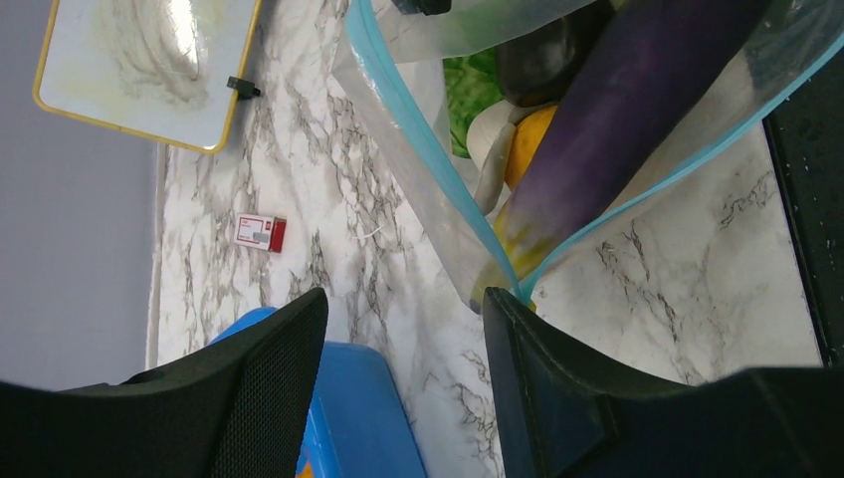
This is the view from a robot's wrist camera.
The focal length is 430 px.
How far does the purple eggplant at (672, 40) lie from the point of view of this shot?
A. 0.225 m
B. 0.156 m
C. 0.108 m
B. 0.156 m

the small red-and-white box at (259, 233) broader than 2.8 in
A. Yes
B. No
B. No

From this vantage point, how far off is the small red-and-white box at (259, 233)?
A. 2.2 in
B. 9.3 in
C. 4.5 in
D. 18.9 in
D. 18.9 in

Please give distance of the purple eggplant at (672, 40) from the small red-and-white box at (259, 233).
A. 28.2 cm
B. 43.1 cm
B. 43.1 cm

